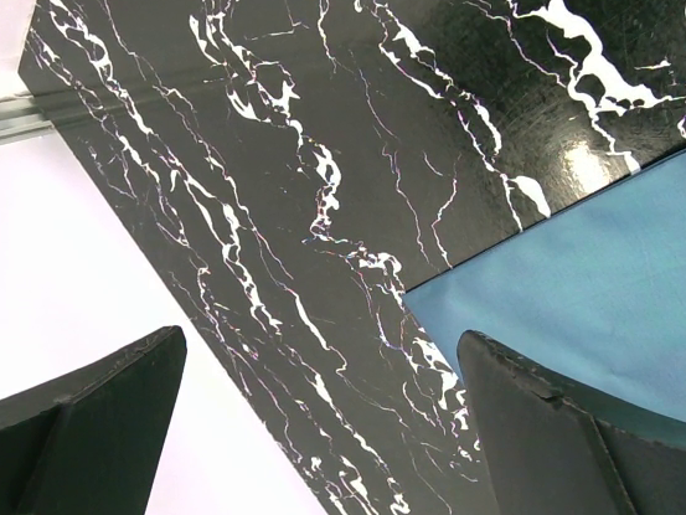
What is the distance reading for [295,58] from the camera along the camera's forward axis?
291 millimetres

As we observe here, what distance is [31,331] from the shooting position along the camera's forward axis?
434mm

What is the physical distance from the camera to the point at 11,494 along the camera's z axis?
65 millimetres

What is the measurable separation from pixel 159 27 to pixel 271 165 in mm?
126

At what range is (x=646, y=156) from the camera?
217 millimetres

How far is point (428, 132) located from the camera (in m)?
0.266

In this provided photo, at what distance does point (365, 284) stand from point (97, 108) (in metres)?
0.284

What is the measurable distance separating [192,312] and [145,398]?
36.6cm

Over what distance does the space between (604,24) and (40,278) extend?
0.488 m

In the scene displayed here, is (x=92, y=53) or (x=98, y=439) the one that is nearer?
(x=98, y=439)

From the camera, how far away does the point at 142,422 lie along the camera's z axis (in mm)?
112

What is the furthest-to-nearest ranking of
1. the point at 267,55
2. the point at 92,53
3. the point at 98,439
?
the point at 92,53, the point at 267,55, the point at 98,439

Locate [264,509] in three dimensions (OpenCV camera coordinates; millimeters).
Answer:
(-85, 275, 513)

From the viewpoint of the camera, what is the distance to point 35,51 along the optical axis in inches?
16.89

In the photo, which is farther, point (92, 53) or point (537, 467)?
point (92, 53)

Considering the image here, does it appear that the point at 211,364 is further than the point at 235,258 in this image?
Yes

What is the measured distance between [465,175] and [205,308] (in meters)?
0.287

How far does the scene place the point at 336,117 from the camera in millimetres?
293

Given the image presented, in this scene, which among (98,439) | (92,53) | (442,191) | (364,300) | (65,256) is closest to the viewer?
(98,439)

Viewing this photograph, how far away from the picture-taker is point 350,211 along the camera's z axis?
316 millimetres

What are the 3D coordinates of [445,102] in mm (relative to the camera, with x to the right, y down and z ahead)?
(53, -80, 255)

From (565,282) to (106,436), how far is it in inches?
9.17

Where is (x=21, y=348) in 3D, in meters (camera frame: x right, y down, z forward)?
(-0.292, 0.082, 0.424)
